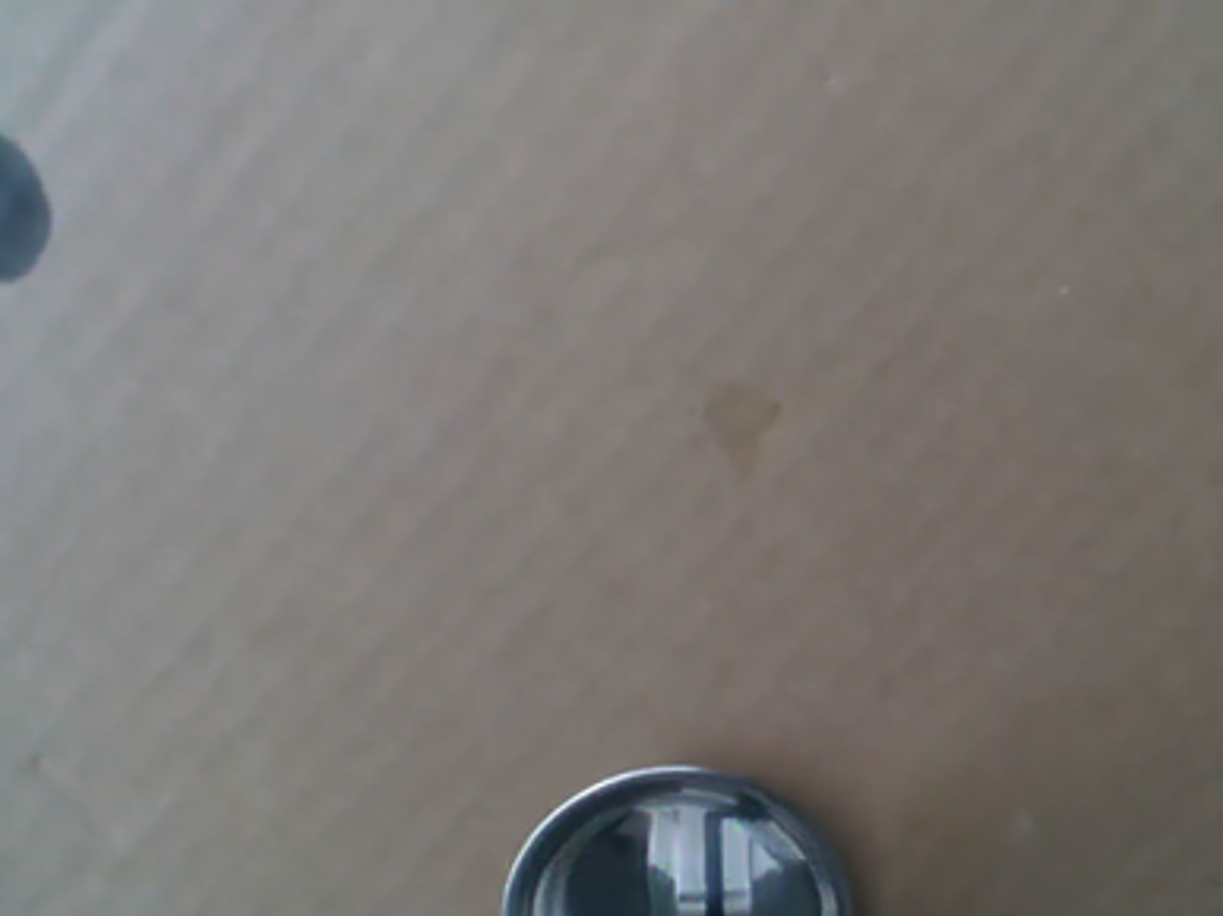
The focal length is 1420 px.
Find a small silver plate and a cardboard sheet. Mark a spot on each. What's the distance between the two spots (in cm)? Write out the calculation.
Small silver plate: pixel (665, 816), depth ~ 24.4 cm
Cardboard sheet: pixel (883, 405), depth ~ 22.9 cm
Offset in the image plane ~ 7.8 cm
Depth offset = 24.4 - 22.9 = 1.5 cm
Straight-line distance = sqrt(offset in the image plane**2 + depth offset**2) = sqrt(7.8**2 + 1.5**2) = 7.9 cm
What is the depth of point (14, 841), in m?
0.248
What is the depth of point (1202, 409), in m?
0.233
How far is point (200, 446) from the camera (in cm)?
22.5
